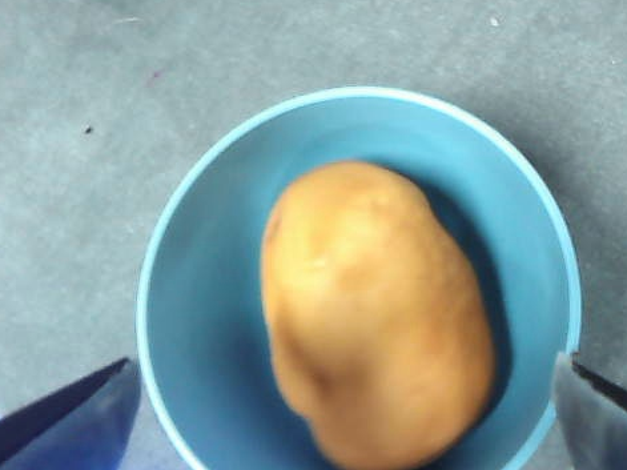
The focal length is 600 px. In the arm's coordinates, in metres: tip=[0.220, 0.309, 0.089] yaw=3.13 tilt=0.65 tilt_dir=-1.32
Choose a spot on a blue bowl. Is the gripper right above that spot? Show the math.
Blue bowl: pixel (226, 418)
Going straight down, the gripper lands at: (396, 387)
Offset right in the image ≈ -0.046 m
Offset up in the image ≈ -0.011 m
Image right, in the arm's axes = (cos(yaw), sin(yaw)) = (cos(3.13), sin(3.13)) = (-1.000, 0.012)
Image up, in the arm's axes = (-sin(yaw), cos(yaw)) = (-0.012, -1.000)
Move = offset right × image right + offset up × image up = -0.046 × (-1.000, 0.012) + (-0.011) × (-0.012, -1.000) = (0.046, 0.010) m
New position = tip + move = (0.220, 0.309) + (0.046, 0.010) = (0.266, 0.319) m
Distance to move = √(0.046² + 0.010²) = 0.047 m
Lined up (within 0.02 m)? 0.047 ≥ 0.02, so no
